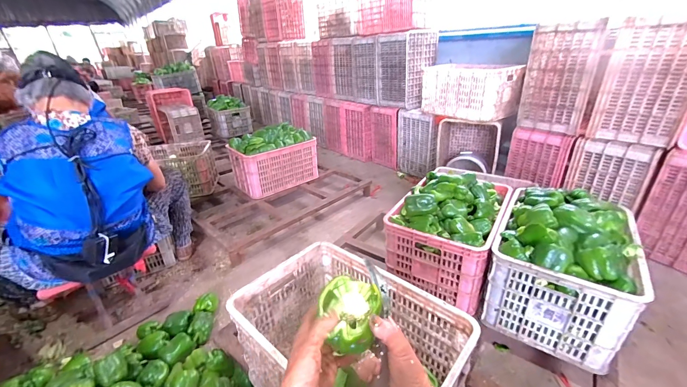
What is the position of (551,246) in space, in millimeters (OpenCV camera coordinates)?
(542, 138, 777)

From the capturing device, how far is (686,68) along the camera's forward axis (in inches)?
33.80

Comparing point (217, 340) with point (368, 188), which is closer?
point (217, 340)

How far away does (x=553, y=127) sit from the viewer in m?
1.212

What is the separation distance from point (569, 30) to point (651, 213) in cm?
71.0

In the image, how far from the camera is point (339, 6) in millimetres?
2075

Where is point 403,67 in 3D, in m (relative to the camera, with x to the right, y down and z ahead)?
(0.360, -0.751, 1.773)

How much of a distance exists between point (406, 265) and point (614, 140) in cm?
86.1

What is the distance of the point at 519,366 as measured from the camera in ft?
3.035

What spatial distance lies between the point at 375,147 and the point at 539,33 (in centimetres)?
116.6

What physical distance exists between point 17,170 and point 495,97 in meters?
1.749

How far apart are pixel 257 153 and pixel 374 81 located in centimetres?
90.1

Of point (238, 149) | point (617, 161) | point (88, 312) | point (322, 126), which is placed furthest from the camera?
point (322, 126)

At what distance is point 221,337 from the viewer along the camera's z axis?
0.986 metres

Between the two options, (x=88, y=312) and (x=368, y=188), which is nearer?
(x=88, y=312)

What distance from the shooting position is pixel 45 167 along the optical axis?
833 mm

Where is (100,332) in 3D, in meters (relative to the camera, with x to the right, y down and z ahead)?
(-0.971, 0.556, 1.189)

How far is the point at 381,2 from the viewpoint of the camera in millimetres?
1789

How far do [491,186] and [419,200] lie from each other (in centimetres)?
35.6

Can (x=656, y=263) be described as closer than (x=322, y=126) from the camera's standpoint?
Yes

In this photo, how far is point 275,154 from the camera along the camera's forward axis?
1.743 m

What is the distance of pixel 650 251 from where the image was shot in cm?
105.8

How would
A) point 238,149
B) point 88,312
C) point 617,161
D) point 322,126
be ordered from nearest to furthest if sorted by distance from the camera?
point 617,161 → point 88,312 → point 238,149 → point 322,126
